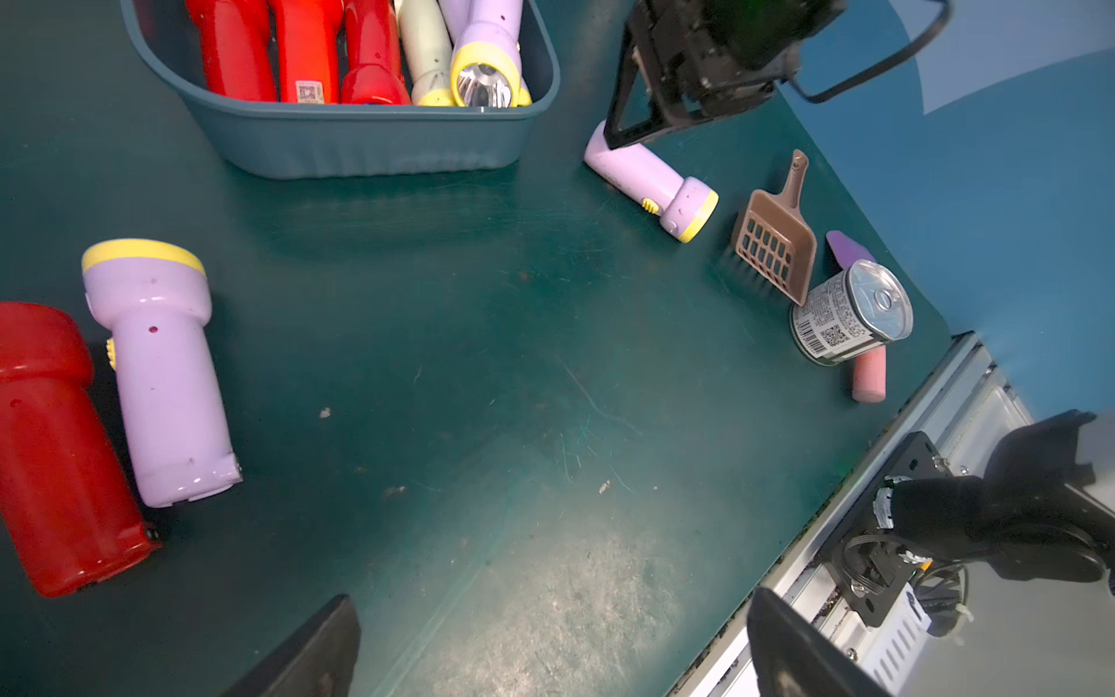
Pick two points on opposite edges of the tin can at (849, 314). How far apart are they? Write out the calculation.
True span ≈ 6.9 cm
Opposite edges: (834, 275), (864, 353)
Span in the image = sqrt((864 - 834)^2 + (353 - 275)^2) = 84 px
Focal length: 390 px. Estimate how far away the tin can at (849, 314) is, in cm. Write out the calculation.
Depth = focal length * true span / span in the image = 390 * 6.9 / 84 = 32.0 cm
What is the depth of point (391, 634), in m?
0.21
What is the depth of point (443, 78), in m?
0.27
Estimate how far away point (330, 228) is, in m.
0.26
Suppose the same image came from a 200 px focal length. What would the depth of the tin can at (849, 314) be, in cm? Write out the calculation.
Depth = focal length * true span / span in the image = 200 * 6.9 / 84 = 16.4 cm
